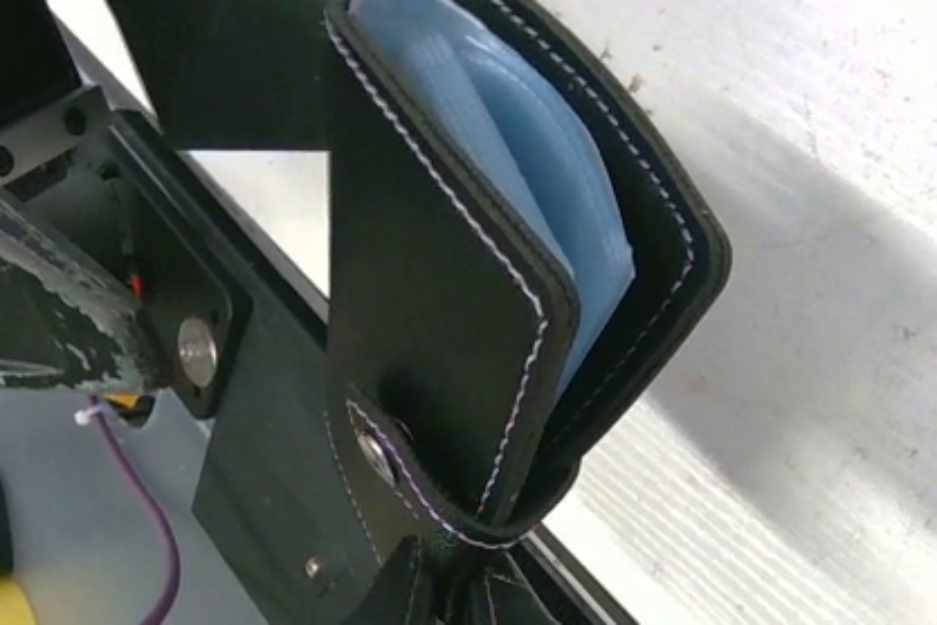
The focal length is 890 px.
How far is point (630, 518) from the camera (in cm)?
24.3
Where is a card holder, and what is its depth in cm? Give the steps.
Position in the image: (466, 417)
Endpoints: (330, 250), (728, 248)
Size in pixels = √((728 − 330)² + (250 − 248)²) = 398 px
Physical size ≈ 5.7 cm
Distance from the camera = focal length × physical size / size in pixels = 890 × 5.7 / 398 = 12.7 cm
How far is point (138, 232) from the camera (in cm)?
39.0
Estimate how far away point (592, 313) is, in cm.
11.8
